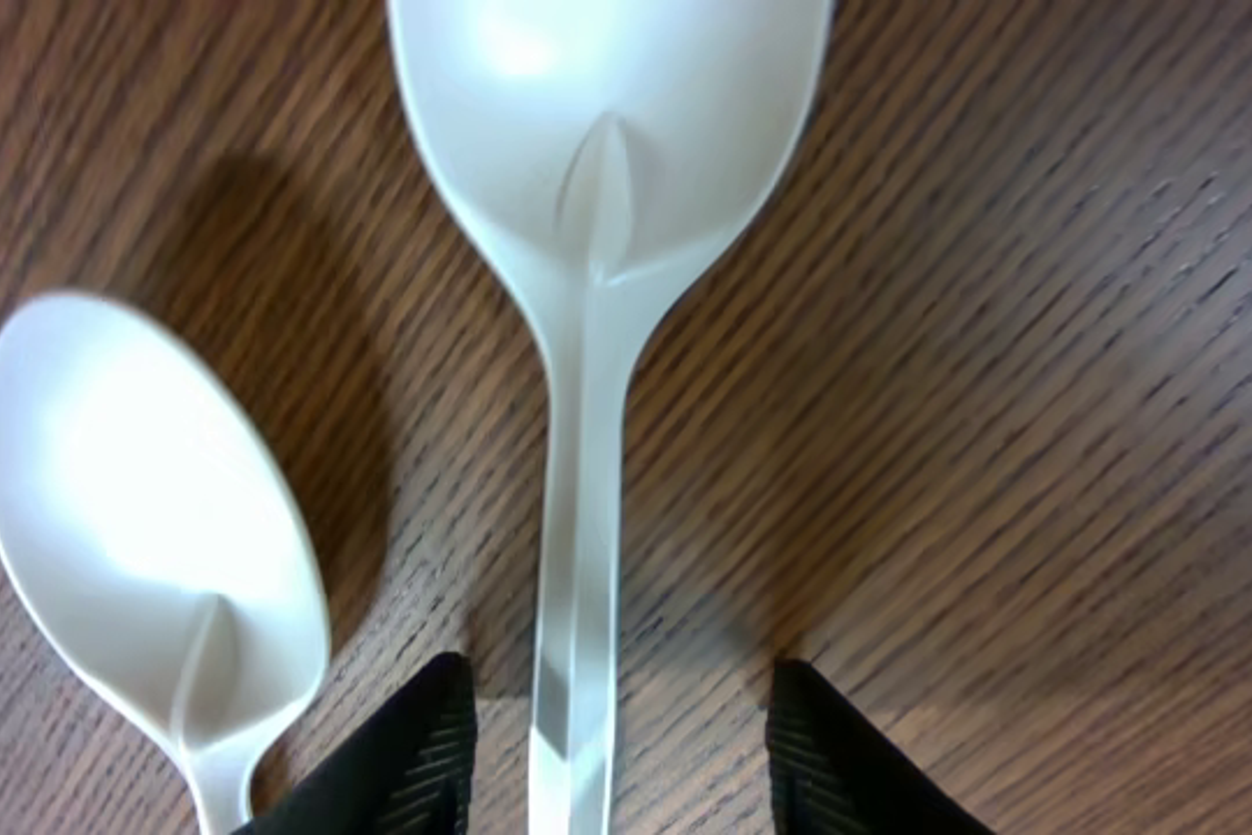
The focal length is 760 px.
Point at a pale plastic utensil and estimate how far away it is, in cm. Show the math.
Position in the image: (144, 518)
Endpoints: (5, 325), (284, 727)
Apparent size = sqrt((284 - 5)**2 + (727 - 325)**2) = 489 px
Real size ~ 5.5 cm
Depth = focal length * real size / apparent size = 760 * 5.5 / 489 = 8.5 cm
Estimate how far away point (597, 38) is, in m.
0.073
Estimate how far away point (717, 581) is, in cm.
9.6
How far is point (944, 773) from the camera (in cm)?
10.4
